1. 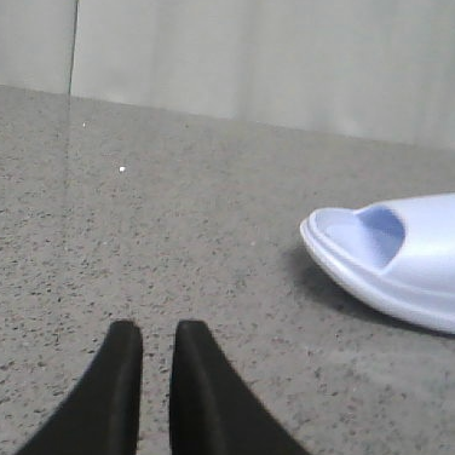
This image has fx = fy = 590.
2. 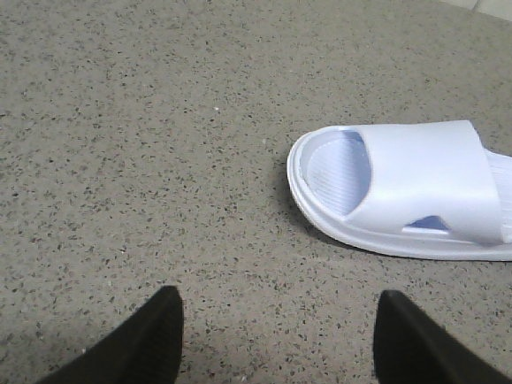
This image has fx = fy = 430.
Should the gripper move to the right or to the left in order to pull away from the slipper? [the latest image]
left

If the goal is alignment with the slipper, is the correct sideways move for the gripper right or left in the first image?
right

